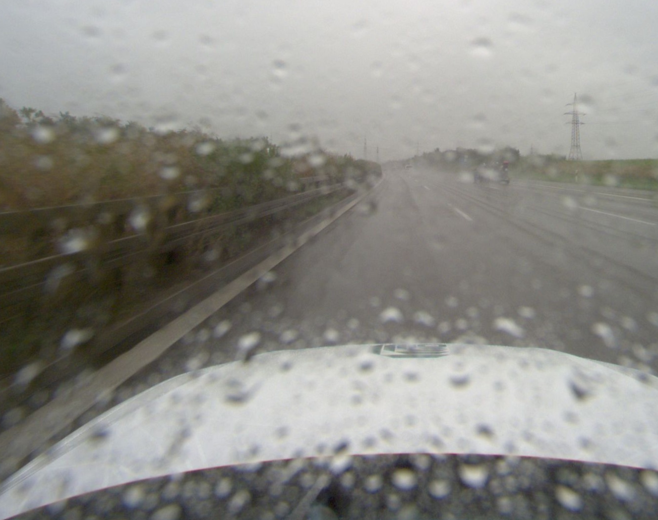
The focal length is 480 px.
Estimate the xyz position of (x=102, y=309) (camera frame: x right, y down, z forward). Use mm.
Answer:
(-2289, 430, 5611)

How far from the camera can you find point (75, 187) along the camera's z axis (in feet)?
18.4

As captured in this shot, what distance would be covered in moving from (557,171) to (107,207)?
169ft

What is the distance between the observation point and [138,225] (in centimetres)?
717

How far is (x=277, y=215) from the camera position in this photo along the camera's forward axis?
41.3ft

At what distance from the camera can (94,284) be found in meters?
6.12

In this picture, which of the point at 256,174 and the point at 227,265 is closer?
the point at 227,265

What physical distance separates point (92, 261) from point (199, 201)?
10.5 feet

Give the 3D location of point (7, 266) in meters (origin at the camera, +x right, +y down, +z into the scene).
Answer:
(-2.83, -0.01, 4.91)

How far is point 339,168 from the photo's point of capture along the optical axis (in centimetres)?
2683

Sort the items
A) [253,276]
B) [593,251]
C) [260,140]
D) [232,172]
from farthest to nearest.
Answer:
[260,140] > [232,172] > [593,251] > [253,276]

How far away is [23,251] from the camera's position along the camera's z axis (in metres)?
5.30

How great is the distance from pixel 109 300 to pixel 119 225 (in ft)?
2.95

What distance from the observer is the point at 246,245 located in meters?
9.27

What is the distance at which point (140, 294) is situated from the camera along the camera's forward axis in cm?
614

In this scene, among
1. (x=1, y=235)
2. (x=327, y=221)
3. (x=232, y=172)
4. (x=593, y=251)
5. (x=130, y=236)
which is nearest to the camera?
(x=1, y=235)

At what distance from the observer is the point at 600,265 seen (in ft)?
21.6

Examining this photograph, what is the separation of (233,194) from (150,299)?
342 centimetres

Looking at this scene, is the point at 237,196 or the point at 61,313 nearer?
the point at 61,313

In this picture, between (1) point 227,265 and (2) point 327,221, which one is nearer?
(1) point 227,265

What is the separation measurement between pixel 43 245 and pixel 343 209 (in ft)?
42.5

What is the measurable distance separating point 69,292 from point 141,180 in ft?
6.13

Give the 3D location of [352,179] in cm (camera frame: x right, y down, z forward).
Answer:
(152, -485, 2885)
